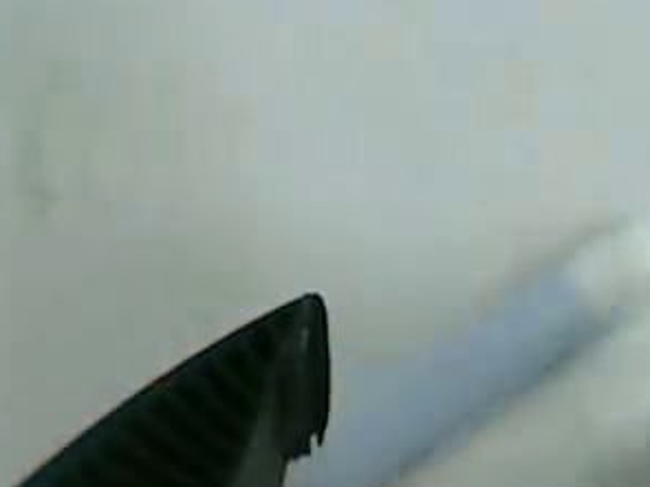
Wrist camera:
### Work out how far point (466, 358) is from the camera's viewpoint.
17.2 centimeters.

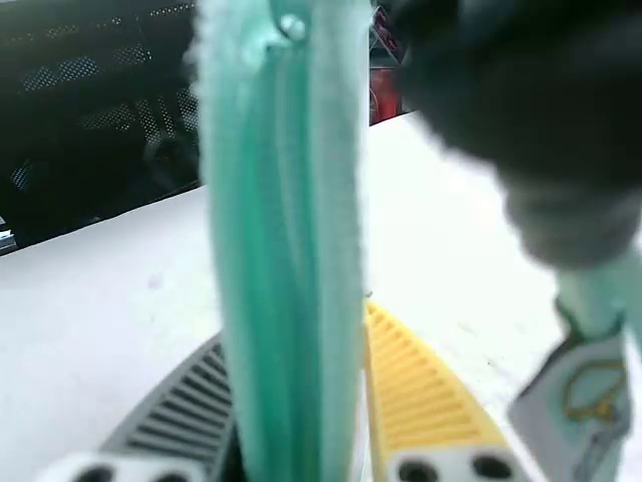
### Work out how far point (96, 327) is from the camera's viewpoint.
34.9 centimeters.

